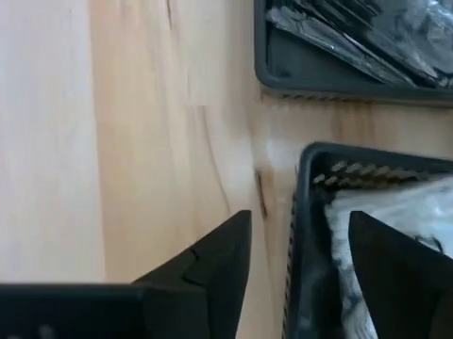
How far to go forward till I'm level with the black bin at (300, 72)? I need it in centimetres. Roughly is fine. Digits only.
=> 9
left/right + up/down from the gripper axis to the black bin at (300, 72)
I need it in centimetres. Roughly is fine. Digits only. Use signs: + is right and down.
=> 1, -5
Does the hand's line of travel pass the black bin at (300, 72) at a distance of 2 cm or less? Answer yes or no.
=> no
